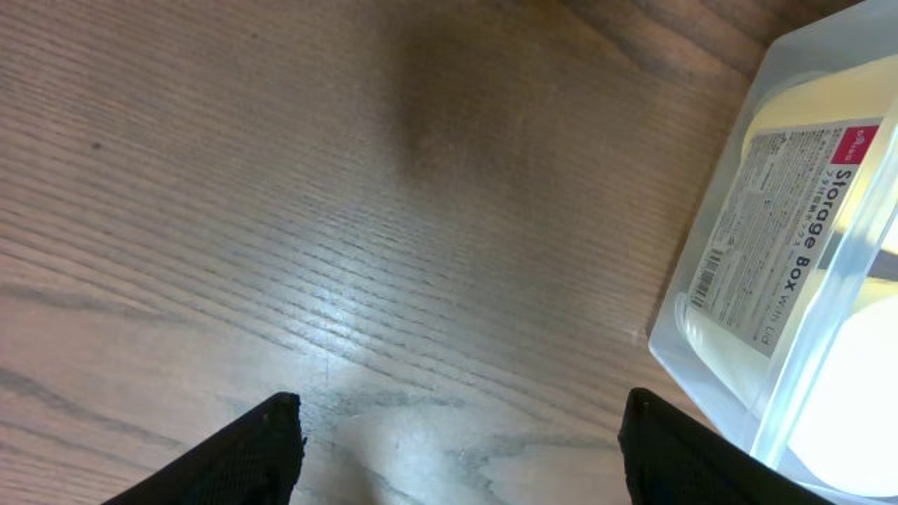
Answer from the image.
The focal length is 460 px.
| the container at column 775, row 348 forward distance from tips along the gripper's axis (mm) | 47 |
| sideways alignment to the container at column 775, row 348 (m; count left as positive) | -0.104 |
